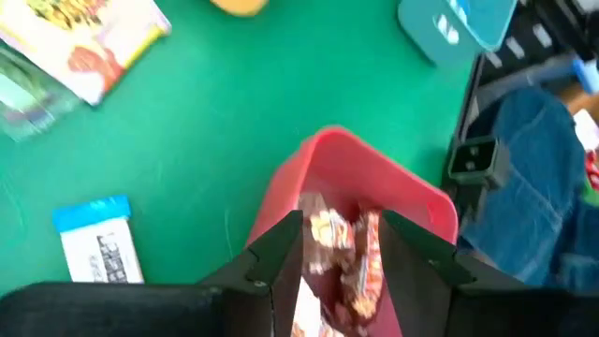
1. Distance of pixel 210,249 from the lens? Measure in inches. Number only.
7.7
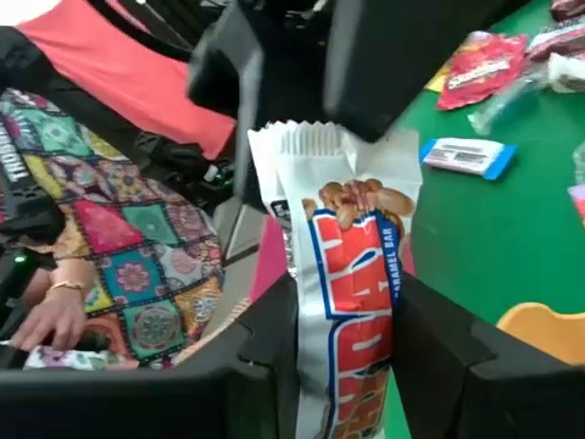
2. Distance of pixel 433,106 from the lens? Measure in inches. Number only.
17.1
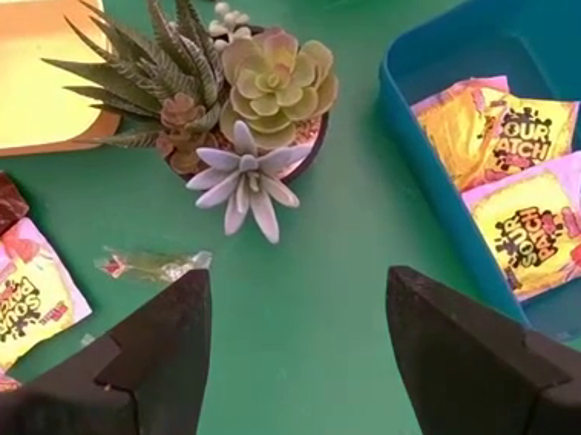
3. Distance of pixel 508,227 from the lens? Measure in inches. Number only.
12.4
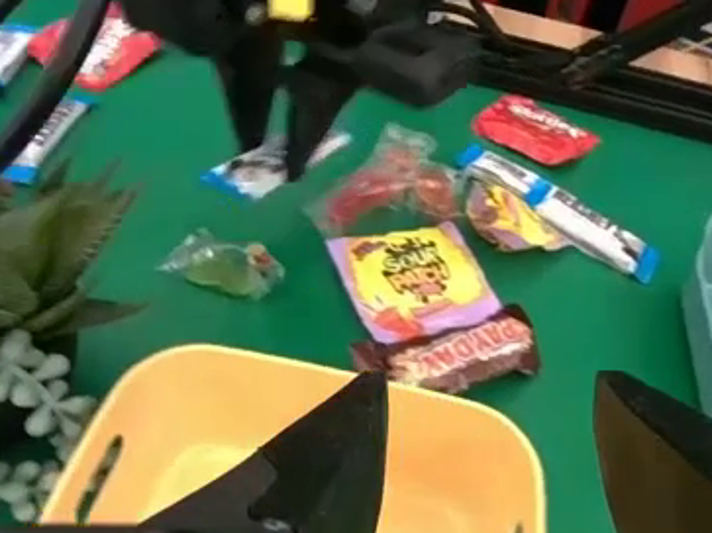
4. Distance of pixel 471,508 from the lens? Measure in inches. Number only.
10.0
